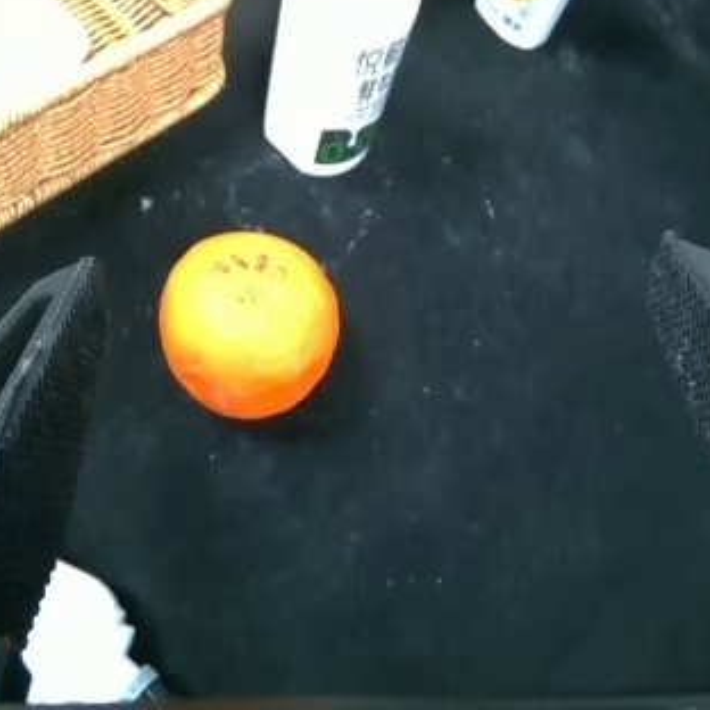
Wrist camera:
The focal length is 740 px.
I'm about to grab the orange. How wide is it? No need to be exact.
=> 7 centimetres.
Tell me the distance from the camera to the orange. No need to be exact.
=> 27 centimetres.
